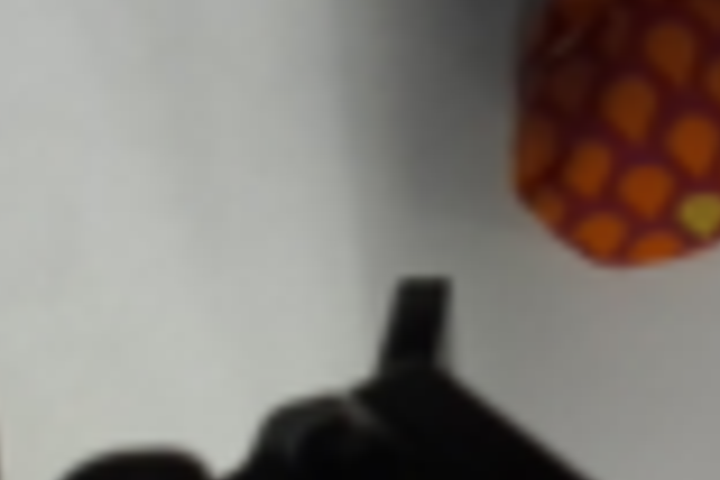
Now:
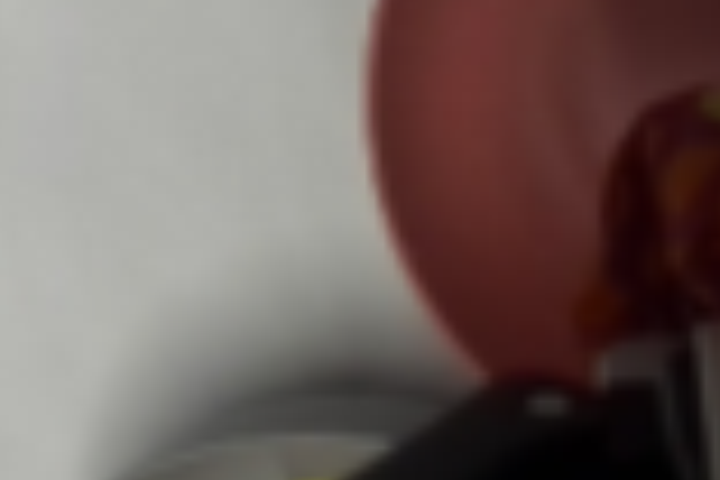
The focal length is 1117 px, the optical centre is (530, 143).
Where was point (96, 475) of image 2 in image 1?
out of view
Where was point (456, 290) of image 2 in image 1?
out of view
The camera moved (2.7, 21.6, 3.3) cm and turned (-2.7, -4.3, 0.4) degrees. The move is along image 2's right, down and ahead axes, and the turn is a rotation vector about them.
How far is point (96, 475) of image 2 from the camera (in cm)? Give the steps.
Same point in image 1: out of view, so can't triangulate
Estimated depth ≈ 32.5 cm
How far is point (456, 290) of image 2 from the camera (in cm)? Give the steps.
Same point in image 1: out of view, so can't triangulate
Estimated depth ≈ 24.6 cm
